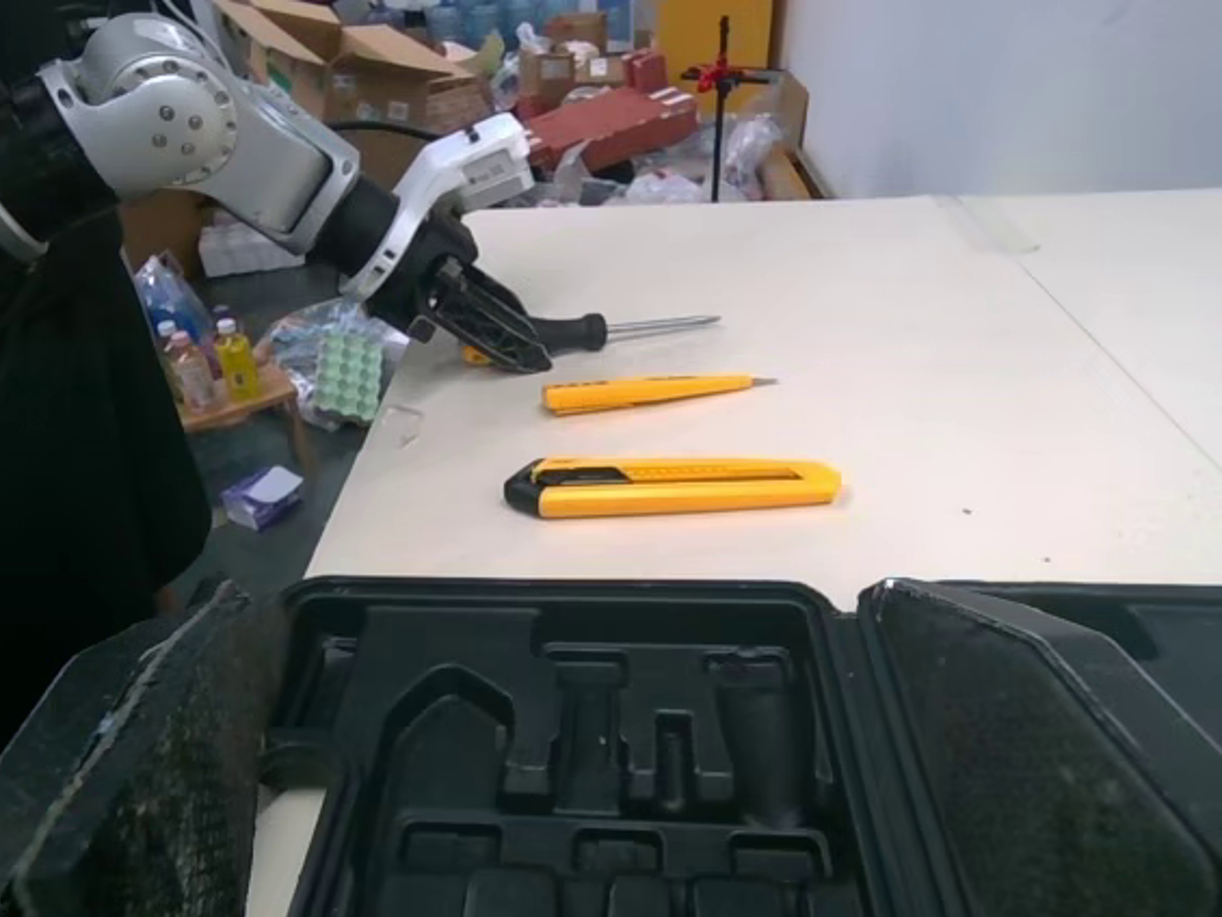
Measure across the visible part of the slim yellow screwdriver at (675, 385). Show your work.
Real size ≈ 10.4 cm
Opposite edges: (544, 402), (750, 376)
Apparent size = √((750 - 544)² + (402 - 376)²) = 208 px
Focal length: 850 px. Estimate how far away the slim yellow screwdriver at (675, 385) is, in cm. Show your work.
Depth = focal length · real size / apparent size = 850 · 10.4 / 208 = 42.5 cm
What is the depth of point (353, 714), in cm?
25.8
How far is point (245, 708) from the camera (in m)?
0.09
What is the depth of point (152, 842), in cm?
6.3
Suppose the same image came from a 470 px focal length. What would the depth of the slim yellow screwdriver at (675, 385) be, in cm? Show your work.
Depth = focal length · real size / apparent size = 470 · 10.4 / 208 = 23.5 cm
